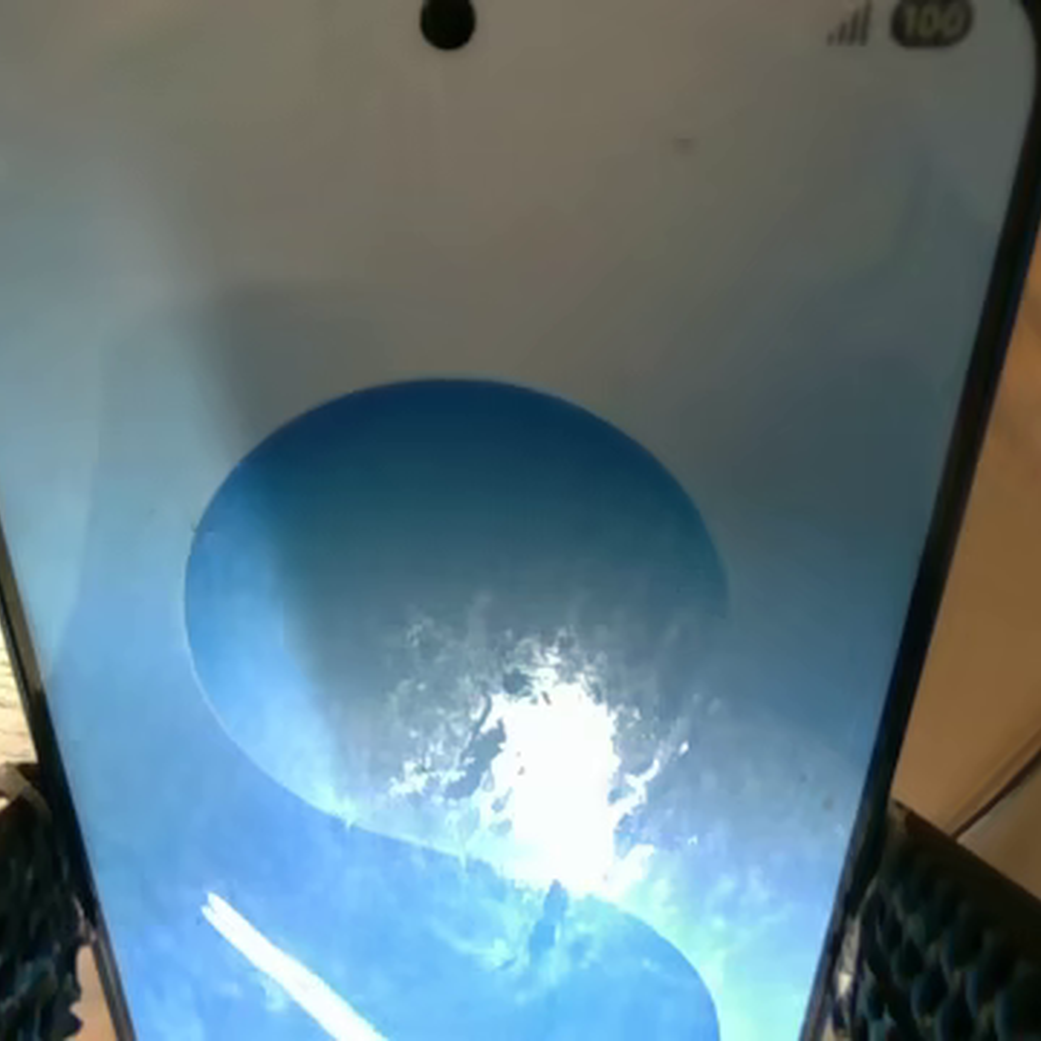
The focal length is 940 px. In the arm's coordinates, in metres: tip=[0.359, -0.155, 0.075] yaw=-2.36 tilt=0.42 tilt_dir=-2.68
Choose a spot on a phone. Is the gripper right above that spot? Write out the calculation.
Phone: pixel (464, 307)
Going straight down, the gripper lands at: (466, 853)
Error right in the image: about 0.001 m
Error up in the image: about 0.057 m
Image right, in the arm's axes = (cos(yaw), sin(yaw)) = (cos(-2.36), sin(-2.36)) = (-0.710, -0.704)
Image up, in the arm's axes = (-sin(yaw), cos(yaw)) = (0.704, -0.710)
Move = error right * image right + error up * image up = 0.001 * (-0.710, -0.704) + 0.057 * (0.704, -0.710) = (0.039, -0.041) m
Goal = tip + move = (0.359, -0.155) + (0.039, -0.041) = (0.398, -0.196) m
Length of the move = sqrt(0.039^2 + (-0.041)^2) = 0.057 m
Lined up (within 0.02 m)? 0.057 >= 0.02, so no
